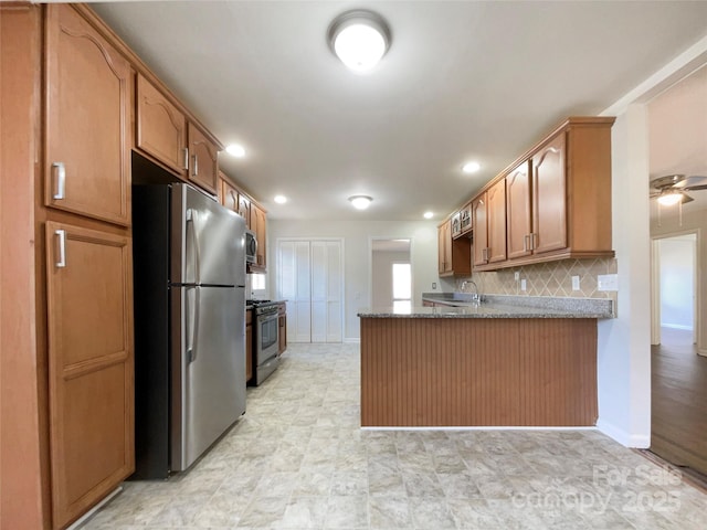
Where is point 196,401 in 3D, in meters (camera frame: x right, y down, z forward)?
(-0.93, 0.80, 1.88)

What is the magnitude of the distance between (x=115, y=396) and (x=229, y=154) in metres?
2.15

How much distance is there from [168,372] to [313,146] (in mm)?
2005

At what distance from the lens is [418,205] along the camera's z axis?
195 inches

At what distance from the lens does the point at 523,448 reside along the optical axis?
2.11m

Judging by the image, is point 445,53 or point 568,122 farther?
point 568,122

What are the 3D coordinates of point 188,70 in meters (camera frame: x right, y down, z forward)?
(-0.92, -1.09, 1.78)

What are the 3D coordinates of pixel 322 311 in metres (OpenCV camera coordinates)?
(-0.59, 0.88, 6.02)

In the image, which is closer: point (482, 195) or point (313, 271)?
point (482, 195)

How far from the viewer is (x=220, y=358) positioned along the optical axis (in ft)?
7.07

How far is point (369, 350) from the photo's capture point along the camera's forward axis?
8.05 ft

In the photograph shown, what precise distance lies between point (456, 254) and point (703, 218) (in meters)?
3.69

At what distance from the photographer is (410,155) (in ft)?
9.70

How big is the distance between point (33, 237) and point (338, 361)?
3810 mm

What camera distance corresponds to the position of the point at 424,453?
2.06 m

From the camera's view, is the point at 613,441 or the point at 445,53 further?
the point at 613,441

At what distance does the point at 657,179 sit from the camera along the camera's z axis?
3467 mm

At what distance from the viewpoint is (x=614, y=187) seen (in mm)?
2166

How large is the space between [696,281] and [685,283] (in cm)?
428

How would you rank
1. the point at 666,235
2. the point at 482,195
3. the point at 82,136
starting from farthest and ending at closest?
the point at 666,235 → the point at 482,195 → the point at 82,136

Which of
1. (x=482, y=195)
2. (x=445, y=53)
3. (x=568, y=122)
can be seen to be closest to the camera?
(x=445, y=53)

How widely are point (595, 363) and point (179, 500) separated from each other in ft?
9.32

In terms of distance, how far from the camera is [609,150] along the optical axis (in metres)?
2.19
